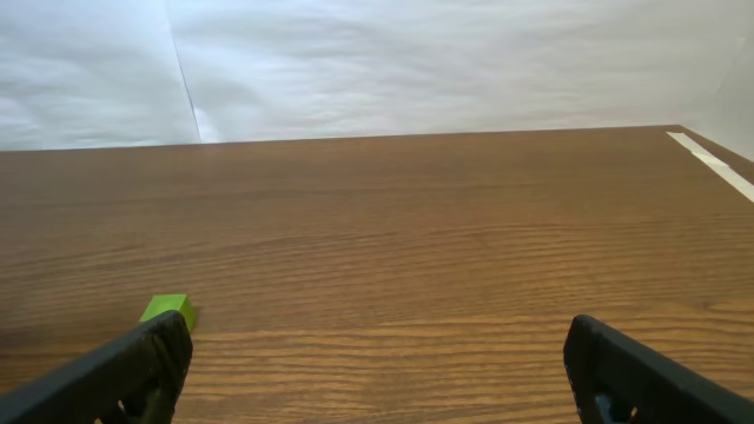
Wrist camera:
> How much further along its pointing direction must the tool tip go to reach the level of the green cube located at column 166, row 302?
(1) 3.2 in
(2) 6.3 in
(2) 6.3 in
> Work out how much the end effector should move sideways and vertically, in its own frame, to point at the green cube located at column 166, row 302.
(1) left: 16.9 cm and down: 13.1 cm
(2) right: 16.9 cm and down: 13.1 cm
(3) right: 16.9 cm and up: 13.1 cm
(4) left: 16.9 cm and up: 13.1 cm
(1) left: 16.9 cm and down: 13.1 cm
